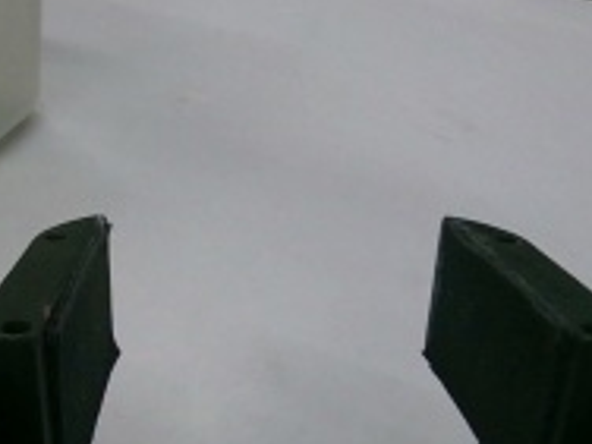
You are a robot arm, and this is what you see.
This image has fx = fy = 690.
In the depth comparison of the surface at [373, 338] and the surface at [244, 184], the closer one is the surface at [373, 338].
Between the surface at [536, 83] and the surface at [344, 114], the one closer to the camera is the surface at [344, 114].
The camera is separated from the surface at [83, 33] by 0.28 metres.
